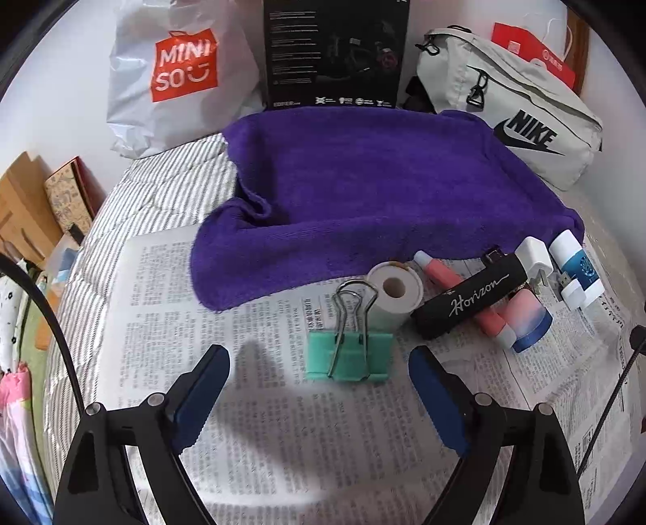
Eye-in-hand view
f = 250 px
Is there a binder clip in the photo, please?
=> Yes, there is a binder clip.
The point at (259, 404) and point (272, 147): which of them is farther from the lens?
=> Point (272, 147)
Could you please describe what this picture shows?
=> A gripper's two jaws reach over a surface covered with printed paper, where a purple cloth, a teal binder clip, a white roll and several small bottles and tubes lie in front of some bags and a black box.
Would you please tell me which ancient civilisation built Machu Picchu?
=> The Inca civilisation
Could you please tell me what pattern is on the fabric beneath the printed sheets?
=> The fabric has a pattern of thin stripes.
